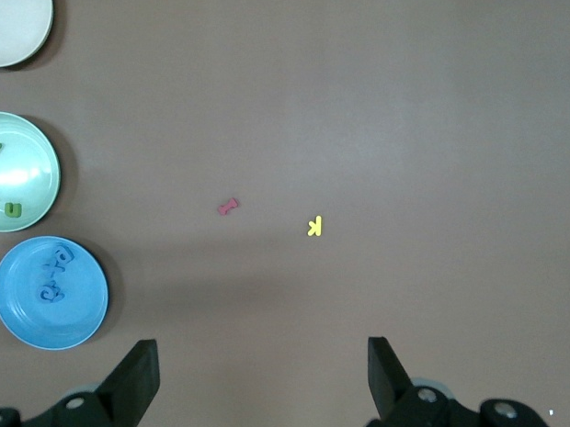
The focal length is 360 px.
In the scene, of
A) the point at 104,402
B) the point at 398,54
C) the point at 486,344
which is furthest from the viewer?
the point at 486,344

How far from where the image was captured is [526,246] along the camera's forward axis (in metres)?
0.591

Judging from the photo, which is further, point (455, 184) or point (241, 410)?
point (241, 410)

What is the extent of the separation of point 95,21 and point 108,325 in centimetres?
51.9

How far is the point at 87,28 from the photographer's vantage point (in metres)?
0.587

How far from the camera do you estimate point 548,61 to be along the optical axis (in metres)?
0.564

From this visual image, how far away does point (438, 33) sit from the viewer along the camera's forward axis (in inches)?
22.29

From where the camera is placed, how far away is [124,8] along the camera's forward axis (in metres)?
0.582

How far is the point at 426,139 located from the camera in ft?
1.908

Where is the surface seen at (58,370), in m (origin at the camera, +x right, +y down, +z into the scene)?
(-0.410, 0.285, 0.642)

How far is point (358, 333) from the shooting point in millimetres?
615

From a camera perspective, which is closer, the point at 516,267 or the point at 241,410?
the point at 516,267

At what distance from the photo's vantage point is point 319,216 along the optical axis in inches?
23.50

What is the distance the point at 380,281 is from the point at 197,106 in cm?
42.7

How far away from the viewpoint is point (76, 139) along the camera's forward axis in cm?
60.4

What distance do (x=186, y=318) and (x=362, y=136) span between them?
43.5 centimetres

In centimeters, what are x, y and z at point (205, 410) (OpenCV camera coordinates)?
(-14.3, 35.5, 63.8)

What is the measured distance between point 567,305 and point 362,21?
0.588m

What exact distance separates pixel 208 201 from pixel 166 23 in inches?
11.82

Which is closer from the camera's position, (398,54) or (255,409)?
(398,54)

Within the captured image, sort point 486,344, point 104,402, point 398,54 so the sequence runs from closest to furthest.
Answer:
point 104,402 → point 398,54 → point 486,344

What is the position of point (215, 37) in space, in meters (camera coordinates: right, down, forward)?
(-0.113, -0.289, 0.580)

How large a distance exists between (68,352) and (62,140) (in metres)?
0.377
